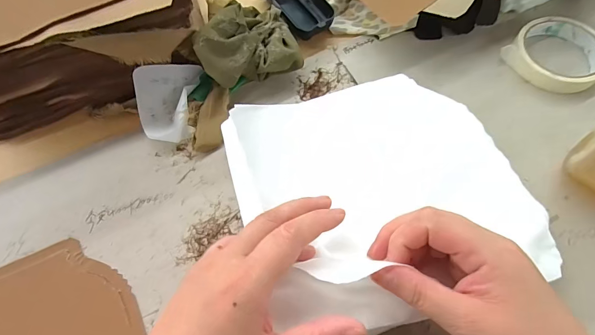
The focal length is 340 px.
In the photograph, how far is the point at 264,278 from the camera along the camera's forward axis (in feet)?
0.612

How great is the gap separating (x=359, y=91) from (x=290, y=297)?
20.6 cm

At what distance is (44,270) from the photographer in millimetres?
294

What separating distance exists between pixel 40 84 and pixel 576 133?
536 millimetres

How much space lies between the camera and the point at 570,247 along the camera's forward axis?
0.303 m

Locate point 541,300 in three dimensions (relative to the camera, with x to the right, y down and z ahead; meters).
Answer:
(0.133, 0.073, 0.190)

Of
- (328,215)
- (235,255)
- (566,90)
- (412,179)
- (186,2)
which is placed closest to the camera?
(235,255)

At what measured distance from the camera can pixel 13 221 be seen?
0.308 m

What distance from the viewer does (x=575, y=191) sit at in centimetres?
32.1

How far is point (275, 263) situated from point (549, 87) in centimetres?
35.7

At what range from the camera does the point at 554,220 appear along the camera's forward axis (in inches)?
12.44

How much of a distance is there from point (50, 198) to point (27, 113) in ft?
0.314

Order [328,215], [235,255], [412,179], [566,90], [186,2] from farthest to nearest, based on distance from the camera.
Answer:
[566,90]
[186,2]
[412,179]
[328,215]
[235,255]

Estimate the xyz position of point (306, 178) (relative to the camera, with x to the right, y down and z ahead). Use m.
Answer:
(0.007, 0.009, 0.277)

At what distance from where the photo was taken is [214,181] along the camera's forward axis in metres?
0.328

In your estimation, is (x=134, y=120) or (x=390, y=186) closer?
(x=390, y=186)

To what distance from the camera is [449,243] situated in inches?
7.96

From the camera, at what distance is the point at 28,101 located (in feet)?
1.086

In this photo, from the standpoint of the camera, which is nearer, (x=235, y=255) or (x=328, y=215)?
(x=235, y=255)

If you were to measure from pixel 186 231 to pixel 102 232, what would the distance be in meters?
0.081

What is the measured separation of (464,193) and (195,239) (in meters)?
0.235

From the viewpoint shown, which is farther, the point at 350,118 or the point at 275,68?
the point at 275,68

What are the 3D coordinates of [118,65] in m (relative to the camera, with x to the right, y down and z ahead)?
(-0.175, -0.099, 0.321)
